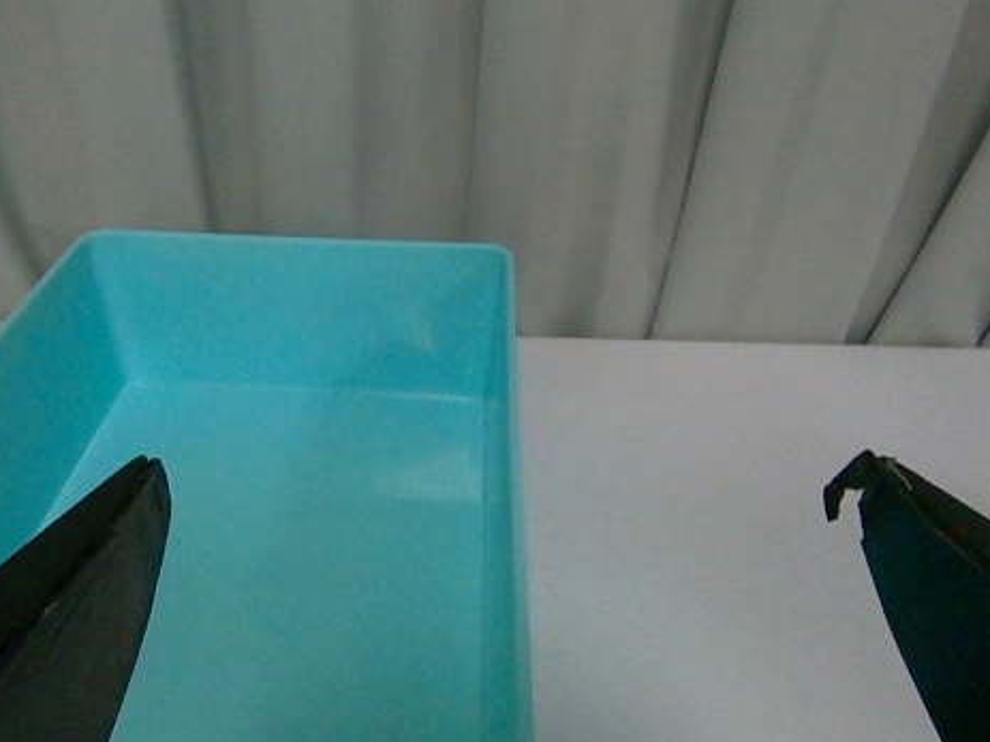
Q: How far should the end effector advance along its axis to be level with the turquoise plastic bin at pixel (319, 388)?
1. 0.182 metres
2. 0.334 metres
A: 2
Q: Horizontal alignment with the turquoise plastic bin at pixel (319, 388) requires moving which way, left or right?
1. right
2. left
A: 2
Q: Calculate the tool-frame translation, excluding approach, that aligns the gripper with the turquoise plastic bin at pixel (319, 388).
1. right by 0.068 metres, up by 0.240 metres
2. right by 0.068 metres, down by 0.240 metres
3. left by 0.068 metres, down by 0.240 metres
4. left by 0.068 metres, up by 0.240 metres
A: 3
